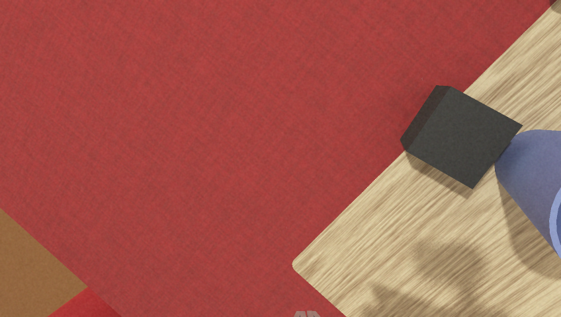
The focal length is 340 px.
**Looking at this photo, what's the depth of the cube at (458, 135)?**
Around 0.228 metres

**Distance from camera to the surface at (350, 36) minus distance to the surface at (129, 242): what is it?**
Around -0.098 metres

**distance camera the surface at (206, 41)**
Around 0.307 metres

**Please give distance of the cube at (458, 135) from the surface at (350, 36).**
Around 0.115 metres

